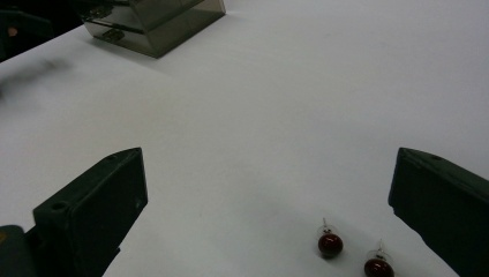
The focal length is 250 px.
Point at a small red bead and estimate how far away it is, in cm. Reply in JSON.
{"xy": [330, 244], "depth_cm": 11.9}
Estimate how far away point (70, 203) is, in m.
0.055
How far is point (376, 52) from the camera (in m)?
0.228
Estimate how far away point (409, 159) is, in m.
0.080
